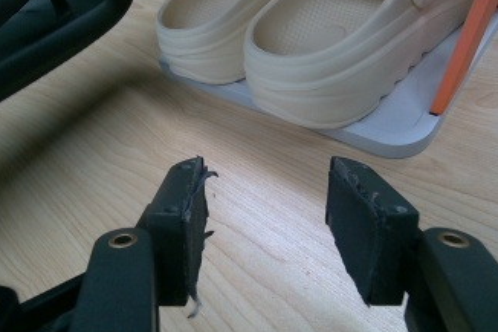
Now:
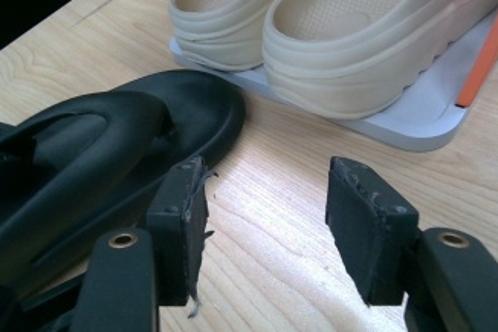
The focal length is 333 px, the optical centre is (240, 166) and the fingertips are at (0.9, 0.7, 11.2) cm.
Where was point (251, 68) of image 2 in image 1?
[234, 81]
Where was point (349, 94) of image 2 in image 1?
[328, 104]
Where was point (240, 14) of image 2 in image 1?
[223, 30]
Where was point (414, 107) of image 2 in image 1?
[391, 116]
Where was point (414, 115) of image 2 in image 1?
[391, 123]
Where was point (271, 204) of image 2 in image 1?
[255, 212]
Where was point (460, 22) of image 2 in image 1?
[432, 33]
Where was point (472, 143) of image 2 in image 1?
[447, 149]
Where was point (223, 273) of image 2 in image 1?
[209, 280]
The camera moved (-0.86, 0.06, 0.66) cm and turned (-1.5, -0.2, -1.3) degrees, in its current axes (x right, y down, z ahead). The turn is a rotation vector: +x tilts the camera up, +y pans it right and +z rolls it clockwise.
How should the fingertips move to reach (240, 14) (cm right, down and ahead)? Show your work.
In image 1: (223, 30)
Lens distortion: small
Corrected for the turn = (223, 30) rotated by (1.5, 0.2, 1.3) degrees = (227, 19)
Shift in x = 227 - 240 = -13 px
Pixels from centre = 227 - 240 = -13 px
Depth = (focal length * move right - pixels from centre * move ahead) / shift = (333 * (-0.86) - (-13) * 0.66) / (-13) = (-286.38 - (-8.58)) / (-13) = -277.8 / (-13) = 21.4 cm
Right of the camera = (x - centre x) * depth / focal length = (240 - 240) * 21.4 / 333 = 0.0 cm
Down from the camera = (y - centre y) * depth / focal length = (14 - 166) * 21.4 / 333 = -9.8 cm
Offset = (right, down, depth) - fingertips = (0.0, -9.8, 21.4) - (0.9, 0.7, 11.2) = (-0.9, -10.5, 10.2) cm
If I closed now, would that point be between the fingertips? no
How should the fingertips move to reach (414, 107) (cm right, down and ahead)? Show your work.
In image 1: (391, 116)
Lens distortion: small
Corrected for the turn = (391, 116) rotated by (1.5, 0.2, 1.3) degrees = (394, 110)
Shift in x = 394 - 414 = -20 px
Pixels from centre = 394 - 240 = 154 px
Depth = (focal length * move right - pixels from centre * move ahead) / shift = (333 * (-0.86) - 154 * 0.66) / (-20) = (-286.38 - 101.64) / (-20) = -388.02 / (-20) = 19.4 cm
Right of the camera = (x - centre x) * depth / focal length = (414 - 240) * 19.4 / 333 = 10.1 cm
Down from the camera = (y - centre y) * depth / focal length = (107 - 166) * 19.4 / 333 = -3.4 cm
Offset = (right, down, depth) - fingertips = (10.1, -3.4, 19.4) - (0.9, 0.7, 11.2) = (9.2, -4.1, 8.2) cm
If I closed now, would that point be between the fingertips? no
